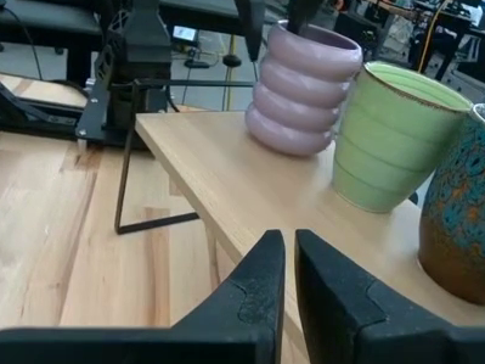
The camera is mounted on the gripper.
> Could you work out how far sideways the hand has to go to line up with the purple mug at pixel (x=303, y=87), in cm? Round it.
right 3 centimeters
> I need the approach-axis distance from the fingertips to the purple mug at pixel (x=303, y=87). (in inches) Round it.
approx. 10 inches
